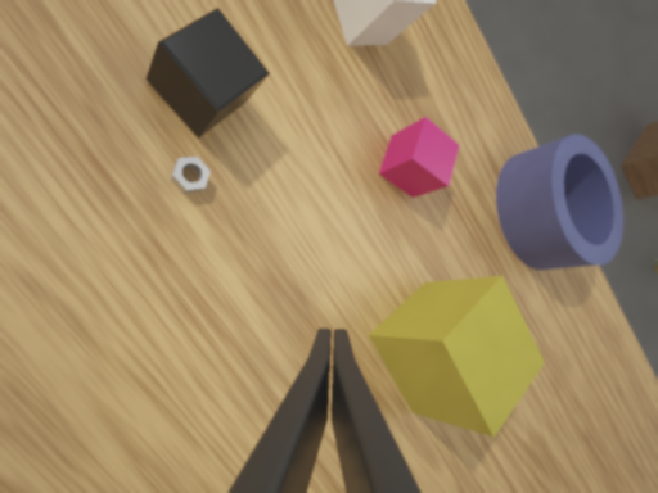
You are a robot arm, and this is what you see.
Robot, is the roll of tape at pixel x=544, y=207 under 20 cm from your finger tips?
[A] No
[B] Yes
[A]

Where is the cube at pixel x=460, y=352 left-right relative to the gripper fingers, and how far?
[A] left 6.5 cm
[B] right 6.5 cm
[B]

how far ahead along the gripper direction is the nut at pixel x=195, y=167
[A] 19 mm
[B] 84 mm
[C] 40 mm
[B]

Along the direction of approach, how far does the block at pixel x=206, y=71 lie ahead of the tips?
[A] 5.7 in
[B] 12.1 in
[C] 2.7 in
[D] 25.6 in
[C]

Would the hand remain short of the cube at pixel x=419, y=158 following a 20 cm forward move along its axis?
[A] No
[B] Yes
[A]

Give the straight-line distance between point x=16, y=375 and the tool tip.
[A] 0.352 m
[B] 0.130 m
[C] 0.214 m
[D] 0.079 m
[B]

